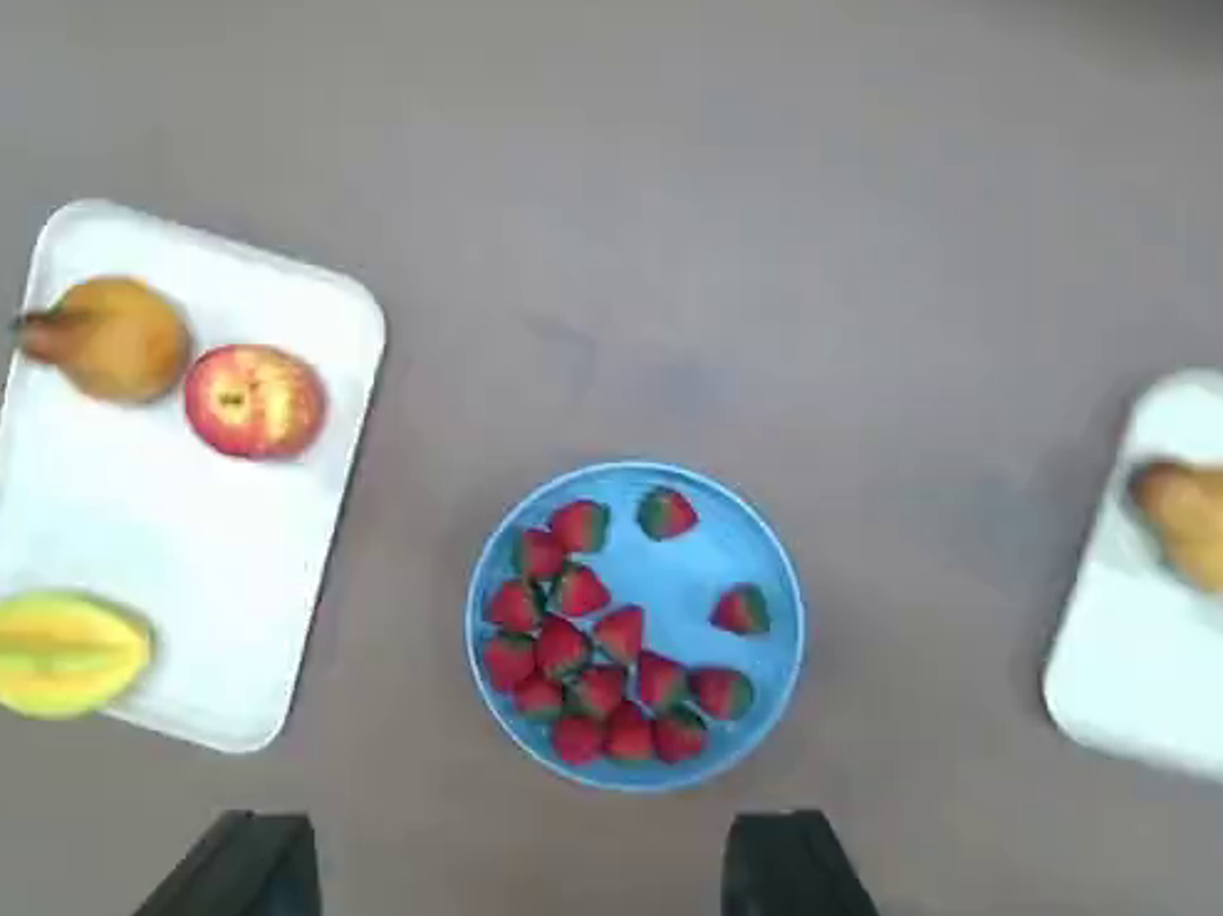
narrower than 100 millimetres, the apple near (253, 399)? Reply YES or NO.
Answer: YES
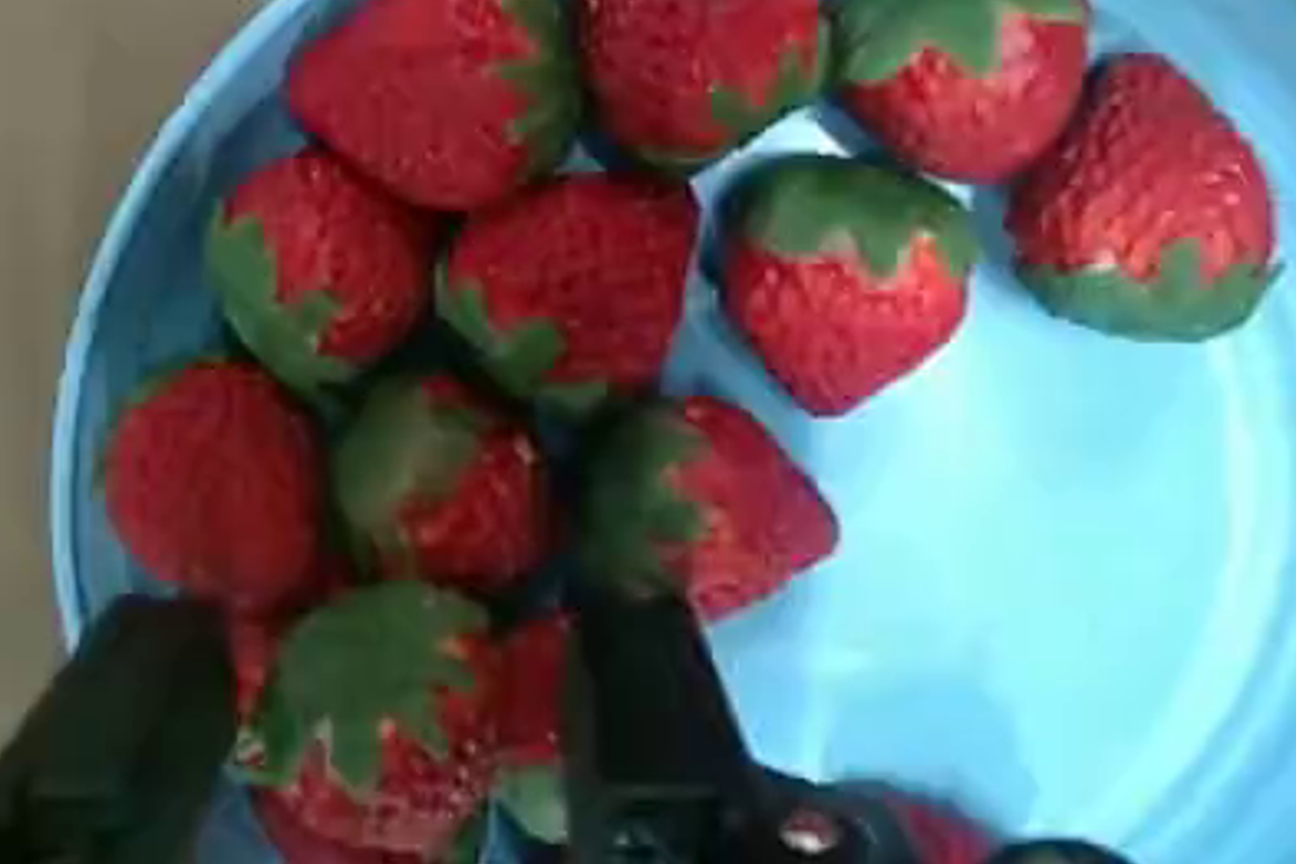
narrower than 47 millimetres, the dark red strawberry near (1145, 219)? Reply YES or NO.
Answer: YES
